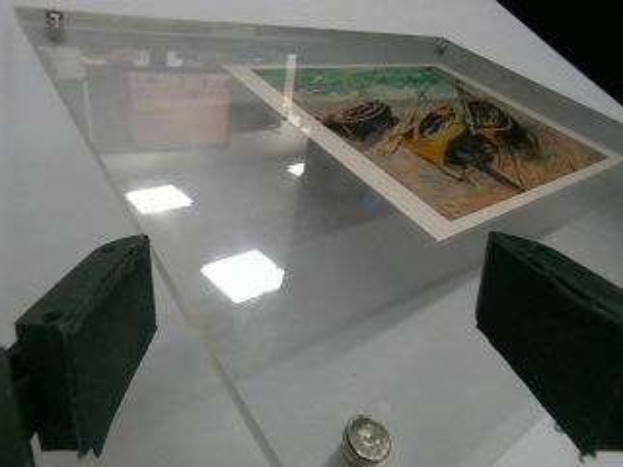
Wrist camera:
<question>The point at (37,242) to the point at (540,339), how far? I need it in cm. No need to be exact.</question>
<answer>14 centimetres</answer>
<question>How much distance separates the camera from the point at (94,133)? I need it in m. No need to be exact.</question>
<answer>Roughly 0.17 metres from the viewpoint.</answer>
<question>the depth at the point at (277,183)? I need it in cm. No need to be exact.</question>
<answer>Estimated at 20 centimetres.</answer>
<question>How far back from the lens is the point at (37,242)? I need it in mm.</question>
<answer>It's 133 millimetres away.</answer>
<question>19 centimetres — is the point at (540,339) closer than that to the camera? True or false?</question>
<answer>True</answer>
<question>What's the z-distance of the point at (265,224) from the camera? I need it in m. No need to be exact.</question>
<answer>Depth: 0.18 metres.</answer>
